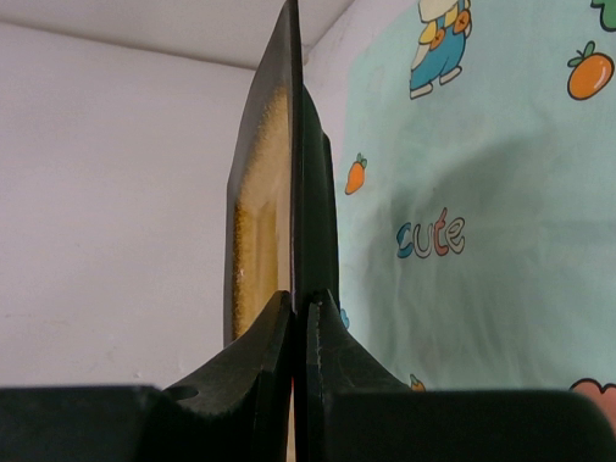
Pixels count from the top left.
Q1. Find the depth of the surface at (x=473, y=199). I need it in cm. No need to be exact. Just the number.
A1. 27

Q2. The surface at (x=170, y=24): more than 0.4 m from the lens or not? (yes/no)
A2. yes

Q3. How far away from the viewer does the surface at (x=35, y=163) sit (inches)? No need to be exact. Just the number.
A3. 26

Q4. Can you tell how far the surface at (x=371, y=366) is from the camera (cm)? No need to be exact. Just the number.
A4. 9

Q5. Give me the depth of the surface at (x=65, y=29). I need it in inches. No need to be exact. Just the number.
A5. 26

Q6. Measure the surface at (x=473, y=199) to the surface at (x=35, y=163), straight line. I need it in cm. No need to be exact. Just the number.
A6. 61

